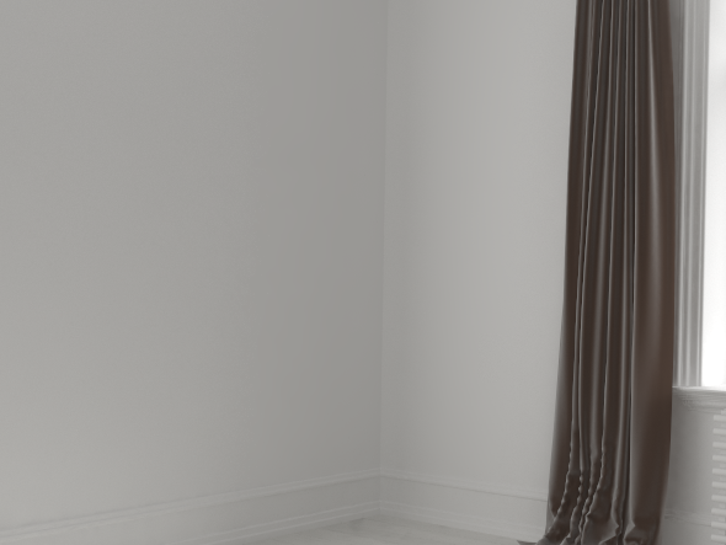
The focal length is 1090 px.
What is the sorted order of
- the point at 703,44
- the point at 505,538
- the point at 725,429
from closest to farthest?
the point at 725,429
the point at 703,44
the point at 505,538

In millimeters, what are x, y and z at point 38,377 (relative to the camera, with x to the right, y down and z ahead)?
(-1081, 351, 3683)

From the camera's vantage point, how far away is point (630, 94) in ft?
13.3

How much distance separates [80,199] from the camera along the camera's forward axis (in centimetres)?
381

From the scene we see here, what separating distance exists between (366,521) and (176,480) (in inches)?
41.1

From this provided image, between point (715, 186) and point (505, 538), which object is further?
point (505, 538)

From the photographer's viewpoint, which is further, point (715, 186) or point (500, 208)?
point (500, 208)

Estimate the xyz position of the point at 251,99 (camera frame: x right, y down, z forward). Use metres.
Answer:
(-0.44, -0.69, 4.41)

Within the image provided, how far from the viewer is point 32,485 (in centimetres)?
366

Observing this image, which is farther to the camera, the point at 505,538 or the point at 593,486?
the point at 505,538

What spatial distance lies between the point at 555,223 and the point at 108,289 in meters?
1.78

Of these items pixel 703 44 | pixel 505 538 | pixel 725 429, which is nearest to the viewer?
pixel 725 429

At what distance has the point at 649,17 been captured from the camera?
4.07 metres

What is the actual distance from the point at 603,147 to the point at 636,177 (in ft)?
0.67

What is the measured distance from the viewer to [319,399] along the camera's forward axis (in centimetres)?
469

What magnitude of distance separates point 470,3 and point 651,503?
2.24 metres

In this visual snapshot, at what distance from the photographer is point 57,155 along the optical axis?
3746 millimetres

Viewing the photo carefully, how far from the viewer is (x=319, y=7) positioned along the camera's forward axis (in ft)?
15.4

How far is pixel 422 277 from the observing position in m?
4.86

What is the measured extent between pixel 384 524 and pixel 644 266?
1.64 m

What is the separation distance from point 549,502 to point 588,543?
0.28 meters

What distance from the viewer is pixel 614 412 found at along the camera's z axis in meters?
4.08

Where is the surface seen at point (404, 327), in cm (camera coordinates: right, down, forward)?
(19, 25, 492)
